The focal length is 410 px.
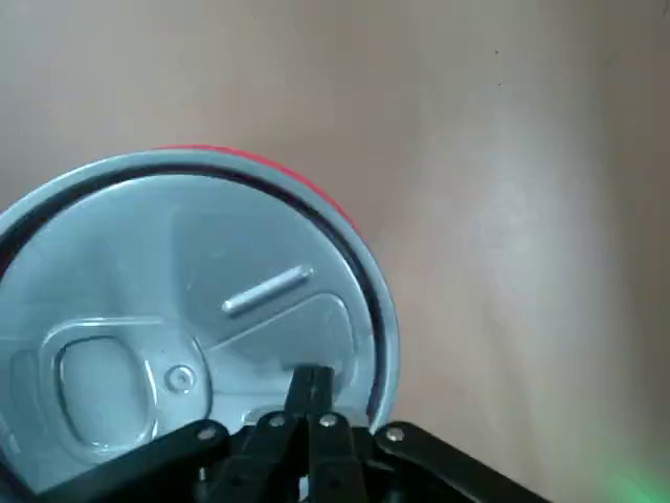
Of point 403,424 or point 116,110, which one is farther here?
point 116,110

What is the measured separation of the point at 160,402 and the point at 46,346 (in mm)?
47

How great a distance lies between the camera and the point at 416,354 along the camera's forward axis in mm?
392

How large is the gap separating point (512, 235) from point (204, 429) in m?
0.365

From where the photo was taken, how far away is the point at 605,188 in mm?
411

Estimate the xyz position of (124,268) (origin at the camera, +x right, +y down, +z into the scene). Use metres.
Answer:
(-0.081, 0.004, 0.154)

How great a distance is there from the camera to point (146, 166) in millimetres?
147

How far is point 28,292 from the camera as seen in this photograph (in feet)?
0.491

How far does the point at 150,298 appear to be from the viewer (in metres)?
0.156

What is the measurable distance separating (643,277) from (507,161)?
0.668 ft

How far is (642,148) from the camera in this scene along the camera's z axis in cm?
41.5

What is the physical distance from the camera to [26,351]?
15.1cm

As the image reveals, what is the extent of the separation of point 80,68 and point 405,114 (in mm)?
269

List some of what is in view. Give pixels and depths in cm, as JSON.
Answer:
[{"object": "closed lid", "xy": [177, 325], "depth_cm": 15.8}]

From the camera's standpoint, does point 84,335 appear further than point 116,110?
No

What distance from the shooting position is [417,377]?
15.55 inches

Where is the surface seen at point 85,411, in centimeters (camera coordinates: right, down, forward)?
(-9.8, 6.0, 15.7)

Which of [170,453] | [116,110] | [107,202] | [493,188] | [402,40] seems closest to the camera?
[170,453]
